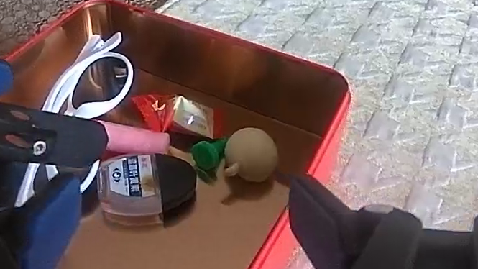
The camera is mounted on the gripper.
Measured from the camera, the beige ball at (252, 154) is 28.8 cm away.
